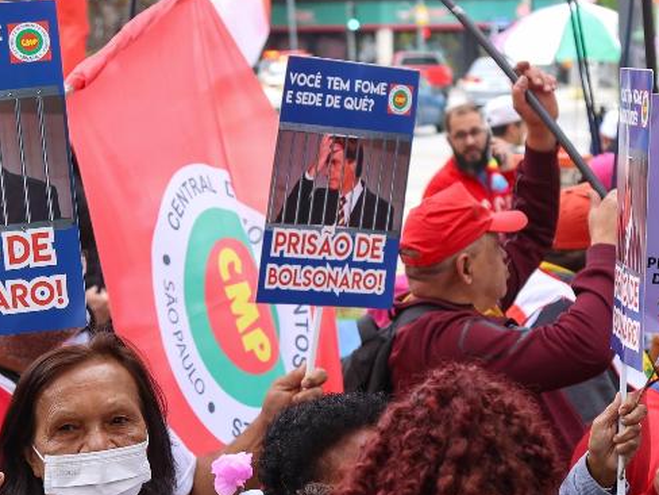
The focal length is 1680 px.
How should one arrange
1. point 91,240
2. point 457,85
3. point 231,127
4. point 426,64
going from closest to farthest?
point 231,127 → point 91,240 → point 426,64 → point 457,85

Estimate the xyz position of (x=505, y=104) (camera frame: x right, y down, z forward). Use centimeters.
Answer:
(116, -94, 1105)

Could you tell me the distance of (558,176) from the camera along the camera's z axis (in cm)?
500

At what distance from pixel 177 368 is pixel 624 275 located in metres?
1.57

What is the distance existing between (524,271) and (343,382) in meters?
0.77

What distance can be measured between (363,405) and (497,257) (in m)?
1.05

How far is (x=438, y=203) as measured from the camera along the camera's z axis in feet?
14.6

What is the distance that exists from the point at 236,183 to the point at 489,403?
270cm

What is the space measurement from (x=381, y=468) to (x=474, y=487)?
16 centimetres

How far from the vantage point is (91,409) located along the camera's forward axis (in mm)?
3308

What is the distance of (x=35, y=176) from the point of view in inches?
131

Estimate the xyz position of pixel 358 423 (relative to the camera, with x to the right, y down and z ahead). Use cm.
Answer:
(6, 37, 355)

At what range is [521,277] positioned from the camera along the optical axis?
5077 millimetres

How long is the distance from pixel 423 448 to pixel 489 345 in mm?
1781

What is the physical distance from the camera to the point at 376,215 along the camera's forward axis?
421 centimetres

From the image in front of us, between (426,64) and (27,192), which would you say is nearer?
(27,192)

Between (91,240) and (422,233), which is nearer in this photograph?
(422,233)

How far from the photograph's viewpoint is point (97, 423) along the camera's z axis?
130 inches

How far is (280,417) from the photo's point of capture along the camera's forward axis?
367 centimetres

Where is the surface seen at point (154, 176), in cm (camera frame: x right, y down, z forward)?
(-50, -20, 482)

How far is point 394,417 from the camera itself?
97.6 inches

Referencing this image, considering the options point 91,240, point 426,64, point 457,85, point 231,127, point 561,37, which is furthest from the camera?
point 457,85

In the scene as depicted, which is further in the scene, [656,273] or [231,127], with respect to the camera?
[231,127]
